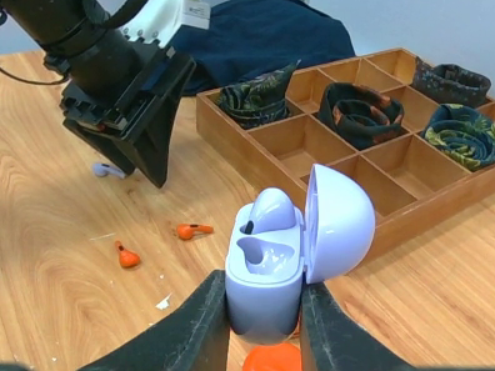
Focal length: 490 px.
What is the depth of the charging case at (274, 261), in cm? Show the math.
Actual size ≈ 4.7 cm
Endpoints: (227, 311), (352, 181)
Size in pixels = √((352 − 227)² + (311 − 181)²) = 180 px
Depth = focal length × actual size / size in pixels = 490 × 4.7 / 180 = 12.8 cm
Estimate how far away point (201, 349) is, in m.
0.093
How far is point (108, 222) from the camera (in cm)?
44.3
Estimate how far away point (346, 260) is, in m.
0.121
